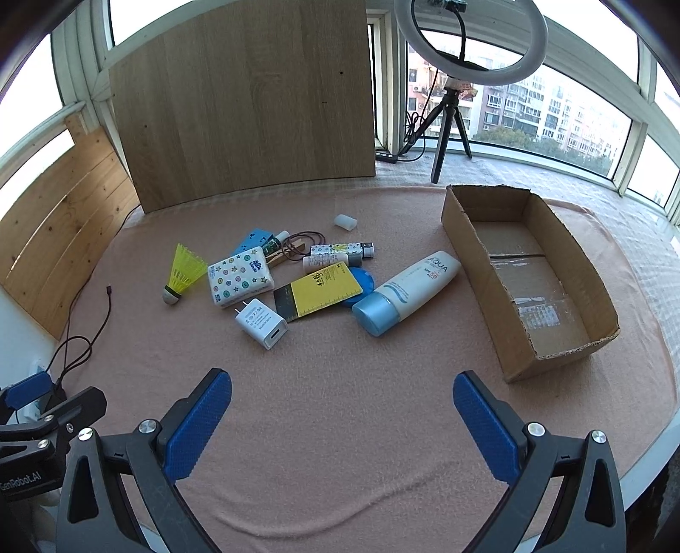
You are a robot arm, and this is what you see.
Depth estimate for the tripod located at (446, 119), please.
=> 0.384 meters
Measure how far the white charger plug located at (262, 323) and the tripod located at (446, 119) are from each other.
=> 0.472 meters
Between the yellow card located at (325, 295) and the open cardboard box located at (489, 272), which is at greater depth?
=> the yellow card
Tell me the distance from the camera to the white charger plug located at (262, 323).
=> 0.262 meters
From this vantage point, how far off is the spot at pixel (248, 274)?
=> 0.295 meters
